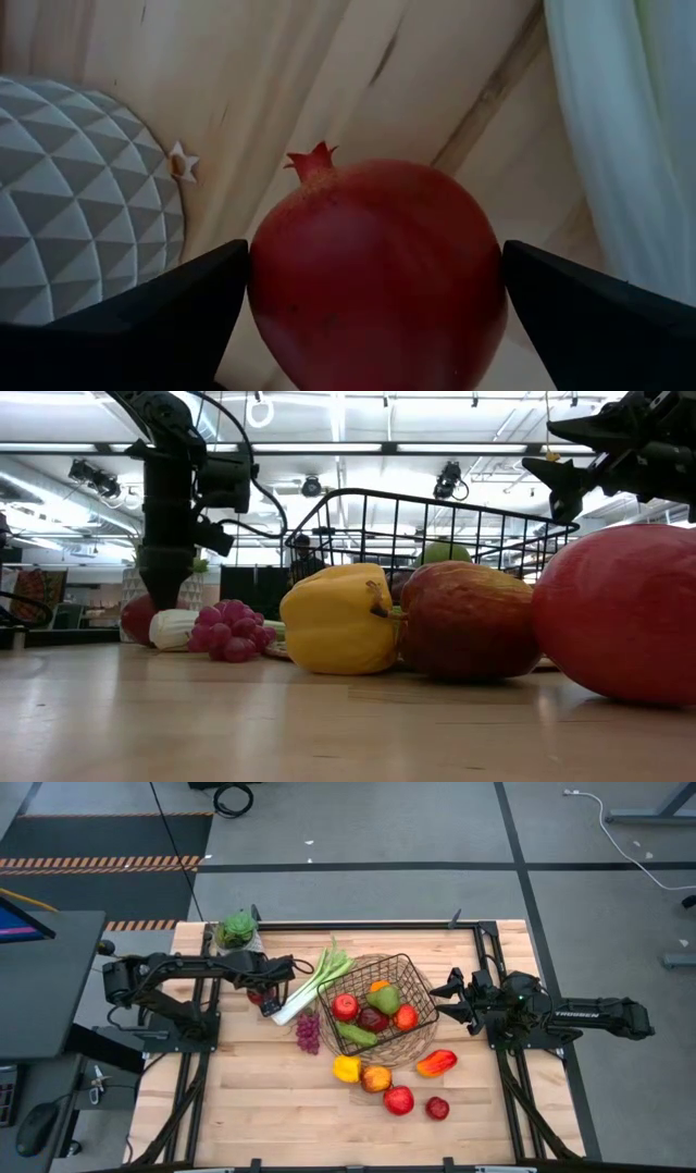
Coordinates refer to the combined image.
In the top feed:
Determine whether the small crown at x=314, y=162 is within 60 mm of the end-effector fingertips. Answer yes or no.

Yes

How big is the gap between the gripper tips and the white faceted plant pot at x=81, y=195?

Roughly 5.0 in

